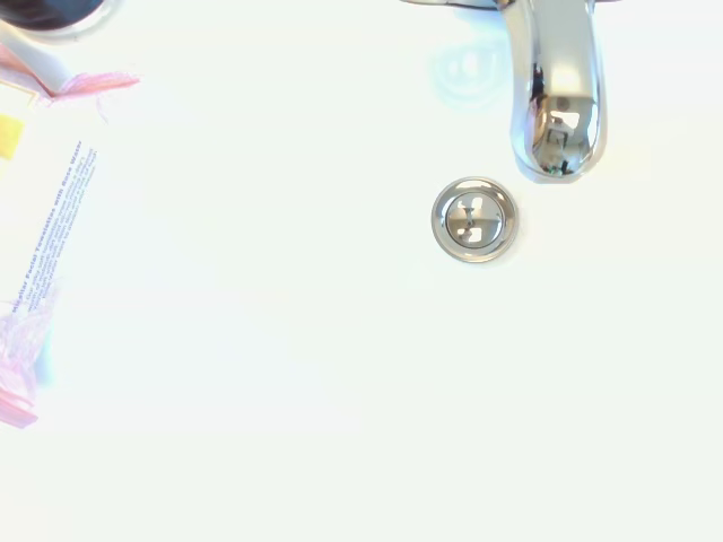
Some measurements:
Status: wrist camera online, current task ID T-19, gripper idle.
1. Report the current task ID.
T-19
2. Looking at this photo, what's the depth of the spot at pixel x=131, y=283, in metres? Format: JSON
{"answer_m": 0.477}
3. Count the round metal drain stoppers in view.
One.
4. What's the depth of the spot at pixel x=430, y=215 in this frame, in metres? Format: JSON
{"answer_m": 0.468}
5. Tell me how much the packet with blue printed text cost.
Can't tell from the photo.
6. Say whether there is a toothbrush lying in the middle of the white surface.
No.
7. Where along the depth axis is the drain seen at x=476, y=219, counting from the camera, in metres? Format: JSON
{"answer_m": 0.461}
